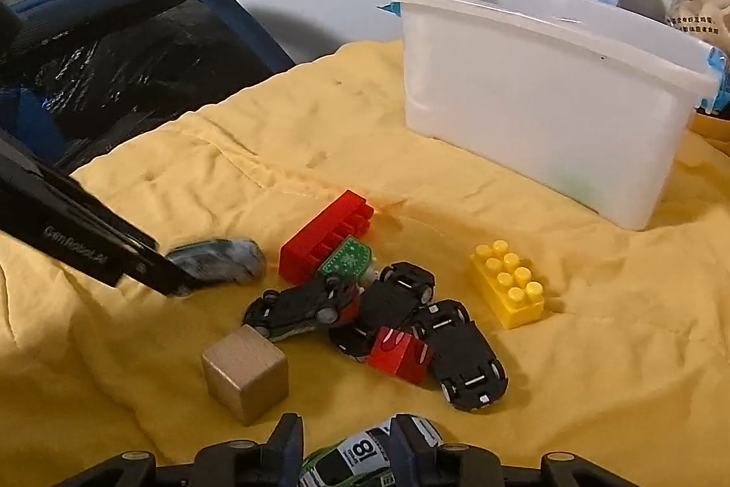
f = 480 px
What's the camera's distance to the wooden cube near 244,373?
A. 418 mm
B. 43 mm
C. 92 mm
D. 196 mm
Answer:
D
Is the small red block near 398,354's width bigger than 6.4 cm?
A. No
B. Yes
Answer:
A
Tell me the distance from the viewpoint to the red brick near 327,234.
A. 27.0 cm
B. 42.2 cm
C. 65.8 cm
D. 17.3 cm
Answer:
A
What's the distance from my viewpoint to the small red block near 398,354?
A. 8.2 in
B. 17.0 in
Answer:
A
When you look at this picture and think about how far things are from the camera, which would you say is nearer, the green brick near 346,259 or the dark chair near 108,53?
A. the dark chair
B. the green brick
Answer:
B
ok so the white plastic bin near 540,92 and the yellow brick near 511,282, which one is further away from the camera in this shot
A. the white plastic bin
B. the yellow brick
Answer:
A
